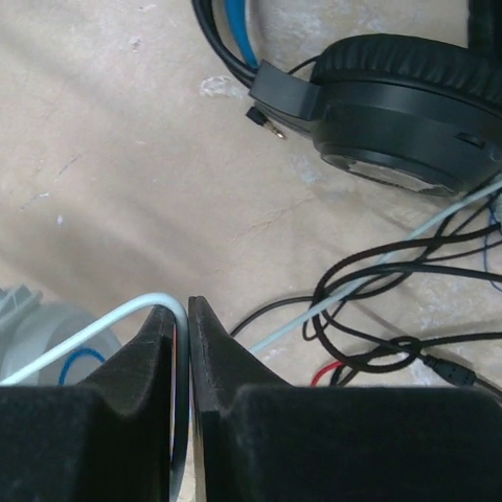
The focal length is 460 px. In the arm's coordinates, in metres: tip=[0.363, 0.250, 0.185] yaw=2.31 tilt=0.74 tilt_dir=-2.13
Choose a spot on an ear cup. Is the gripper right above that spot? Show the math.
Ear cup: pixel (429, 65)
Where the gripper would land: (245, 233)
Gap right in the image ≈ 0.087 m
Gap up in the image ≈ 0.086 m
Image right, in the arm's axes = (cos(yaw), sin(yaw)) = (cos(2.31), sin(2.31)) = (-0.674, 0.739)
Image up, in the arm's axes = (-sin(yaw), cos(yaw)) = (-0.739, -0.674)
Move = gap right · image right + gap up · image up = 0.087 · (-0.674, 0.739) + 0.086 · (-0.739, -0.674) = (-0.122, 0.006) m
Goal = tip + move = (0.363, 0.250) + (-0.122, 0.006) = (0.241, 0.256) m
Distance to move = √((-0.122)² + 0.006²) = 0.122 m
Lined up (within 0.02 m)? 0.122 ≥ 0.02, so no
